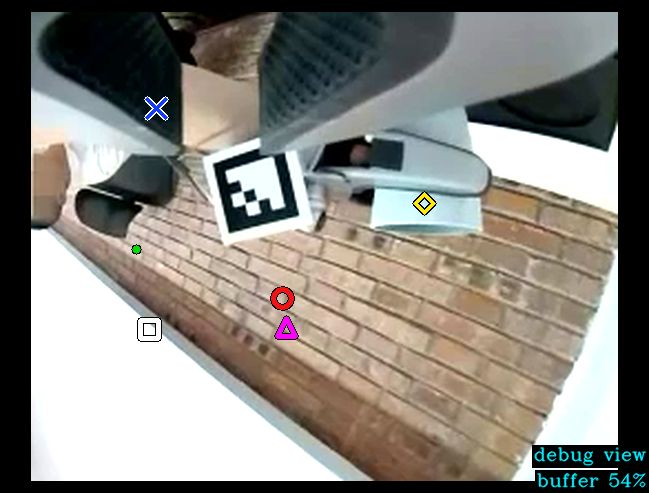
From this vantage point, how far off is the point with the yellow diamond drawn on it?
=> Looks like 0.247 m.
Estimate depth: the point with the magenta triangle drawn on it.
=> Around 0.884 m.
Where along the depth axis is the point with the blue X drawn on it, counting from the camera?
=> That's 0.094 m.
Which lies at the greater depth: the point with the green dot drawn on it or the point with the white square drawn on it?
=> The point with the green dot drawn on it.
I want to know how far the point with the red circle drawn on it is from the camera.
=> Somewhere near 0.916 m.
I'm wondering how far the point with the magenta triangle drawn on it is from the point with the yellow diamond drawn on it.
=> Close to 0.704 m.
